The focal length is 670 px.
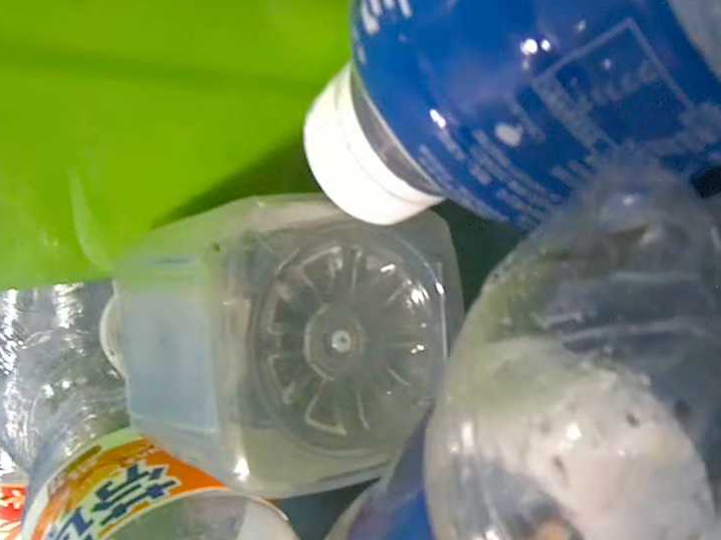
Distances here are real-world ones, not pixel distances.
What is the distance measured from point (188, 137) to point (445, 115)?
0.086 metres

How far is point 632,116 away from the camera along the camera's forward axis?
0.245ft

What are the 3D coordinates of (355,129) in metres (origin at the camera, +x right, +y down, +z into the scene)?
(0.001, -0.023, 0.125)

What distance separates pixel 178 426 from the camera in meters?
0.167

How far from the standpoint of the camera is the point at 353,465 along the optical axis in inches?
5.83

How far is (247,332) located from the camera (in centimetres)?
14.1

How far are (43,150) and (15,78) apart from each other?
0.028 metres

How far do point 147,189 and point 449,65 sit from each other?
0.390 feet

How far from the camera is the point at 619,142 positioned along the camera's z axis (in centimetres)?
7.8

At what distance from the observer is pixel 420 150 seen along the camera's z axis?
0.097m

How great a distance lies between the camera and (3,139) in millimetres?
149

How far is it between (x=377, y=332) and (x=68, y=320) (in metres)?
0.204

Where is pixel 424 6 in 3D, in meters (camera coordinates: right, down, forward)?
(0.009, -0.030, 0.086)

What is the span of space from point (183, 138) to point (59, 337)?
186 millimetres

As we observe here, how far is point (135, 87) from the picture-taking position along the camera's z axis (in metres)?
0.138

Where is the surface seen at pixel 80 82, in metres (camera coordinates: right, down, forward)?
(-0.044, -0.029, 0.134)

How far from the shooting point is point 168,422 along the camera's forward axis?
0.174m
